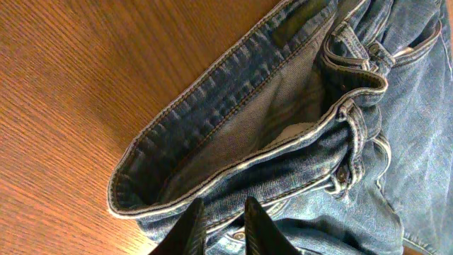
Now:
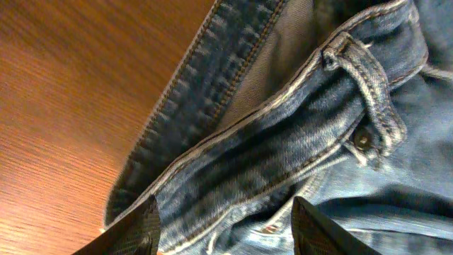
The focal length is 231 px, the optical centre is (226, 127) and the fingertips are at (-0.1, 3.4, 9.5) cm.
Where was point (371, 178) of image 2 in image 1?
[315, 207]
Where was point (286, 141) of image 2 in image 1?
[301, 164]
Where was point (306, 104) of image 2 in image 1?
[317, 140]
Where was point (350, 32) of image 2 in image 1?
[355, 100]
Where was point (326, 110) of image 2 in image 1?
[328, 148]
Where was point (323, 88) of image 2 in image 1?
[329, 132]
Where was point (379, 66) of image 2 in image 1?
[365, 128]
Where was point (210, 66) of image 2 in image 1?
[226, 84]
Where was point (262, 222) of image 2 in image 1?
[237, 227]
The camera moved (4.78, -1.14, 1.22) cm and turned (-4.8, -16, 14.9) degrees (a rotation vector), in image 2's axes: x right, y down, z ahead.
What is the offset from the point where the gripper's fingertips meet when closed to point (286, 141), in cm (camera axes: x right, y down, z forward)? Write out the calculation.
Same point in image 1: (301, 164)
Lens distortion: small
Corrected for the turn = (301, 164) rotated by (4.8, 16, -14.9) degrees = (386, 116)
Parallax in x = 386 − 286 = 100 px
Pixels from centre = 386 − 226 = 160 px
Depth = (focal length × move right − pixels from centre × move ahead) / parallax = (231 × 4.78 − 160 × 1.22) / 100 = (1104.18 − 195.2) / 100 = 908.98 / 100 = 9.1 cm
Right of the camera = (x − centre x) × depth / focal length = (286 − 226) × 9.1 / 231 = 2.4 cm
Down from the camera = (y − centre y) × depth / focal length = (141 − 127) × 9.1 / 231 = 0.6 cm
Offset = (right, down, depth) − fingertips = (2.4, 0.6, 9.1) − (-0.1, 3.4, 9.5) = (2.5, -2.8, -0.4) cm
Would closing now pinch that exact spot? no
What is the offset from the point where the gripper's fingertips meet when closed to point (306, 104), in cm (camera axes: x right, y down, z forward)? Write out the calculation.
Same point in image 1: (317, 140)
Lens distortion: small
Corrected for the turn = (317, 140) rotated by (4.8, 16, -14.9) degrees = (401, 84)
Parallax in x = 401 − 306 = 95 px
Pixels from centre = 401 − 226 = 175 px
Depth = (focal length × move right − pixels from centre × move ahead) / parallax = (231 × 4.78 − 175 × 1.22) / 95 = (1104.18 − 213.5) / 95 = 890.68 / 95 = 9.4 cm
Right of the camera = (x − centre x) × depth / focal length = (306 − 226) × 9.4 / 231 = 3.3 cm
Down from the camera = (y − centre y) × depth / focal length = (104 − 127) × 9.4 / 231 = -0.9 cm
Offset = (right, down, depth) − fingertips = (3.3, -0.9, 9.4) − (-0.1, 3.4, 9.5) = (3.4, -4.3, -0.1) cm
Would closing now pinch that exact spot? no
